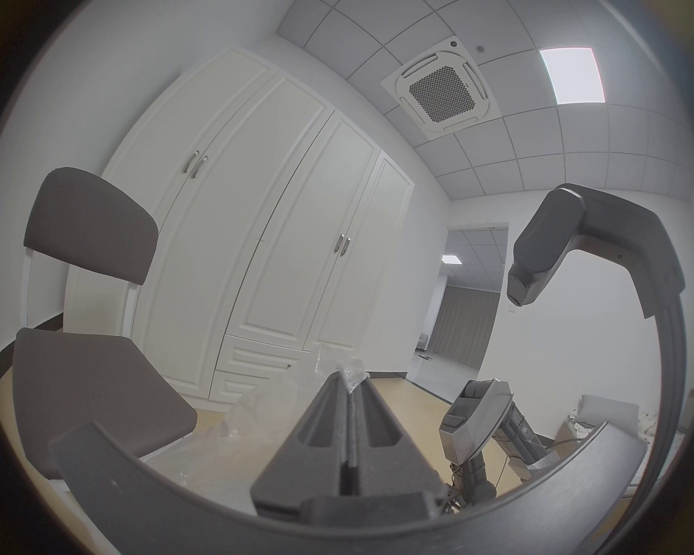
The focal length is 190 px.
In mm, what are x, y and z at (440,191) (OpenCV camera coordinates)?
(1474, -1368, 2593)

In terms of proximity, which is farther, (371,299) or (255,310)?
(371,299)

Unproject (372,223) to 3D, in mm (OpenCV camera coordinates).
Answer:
(154, -338, 1115)

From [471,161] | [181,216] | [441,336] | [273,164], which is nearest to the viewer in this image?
[181,216]

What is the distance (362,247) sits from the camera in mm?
1093

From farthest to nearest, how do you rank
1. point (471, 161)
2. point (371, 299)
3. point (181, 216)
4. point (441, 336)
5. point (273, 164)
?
point (441, 336)
point (471, 161)
point (371, 299)
point (273, 164)
point (181, 216)

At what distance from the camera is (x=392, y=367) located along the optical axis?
2.31 meters

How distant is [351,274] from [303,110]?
0.95m

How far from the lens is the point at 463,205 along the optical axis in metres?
2.60

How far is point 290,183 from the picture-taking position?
0.81 m

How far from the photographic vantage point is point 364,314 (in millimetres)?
1160

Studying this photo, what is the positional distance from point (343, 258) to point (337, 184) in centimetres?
40.6

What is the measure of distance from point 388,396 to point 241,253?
1.83m

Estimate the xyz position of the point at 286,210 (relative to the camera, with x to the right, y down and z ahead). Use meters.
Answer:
(-0.279, -0.314, 0.816)

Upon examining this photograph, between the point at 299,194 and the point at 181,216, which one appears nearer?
the point at 181,216

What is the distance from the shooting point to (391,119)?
71.33 inches

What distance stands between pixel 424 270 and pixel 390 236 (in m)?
1.50

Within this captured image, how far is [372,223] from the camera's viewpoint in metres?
1.11

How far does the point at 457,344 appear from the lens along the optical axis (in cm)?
538.6

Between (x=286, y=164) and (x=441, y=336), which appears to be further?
(x=441, y=336)

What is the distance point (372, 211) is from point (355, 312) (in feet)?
2.03

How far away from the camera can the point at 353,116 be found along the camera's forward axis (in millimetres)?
1549

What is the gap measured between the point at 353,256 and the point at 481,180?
2.46m
